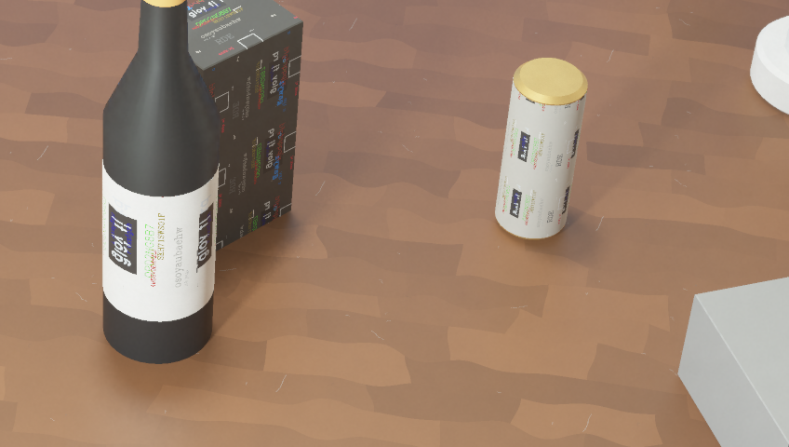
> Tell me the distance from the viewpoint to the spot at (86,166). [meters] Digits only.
1.83
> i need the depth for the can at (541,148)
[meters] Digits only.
1.74
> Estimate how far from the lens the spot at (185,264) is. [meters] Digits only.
1.63
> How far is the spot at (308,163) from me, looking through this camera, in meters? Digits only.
1.85
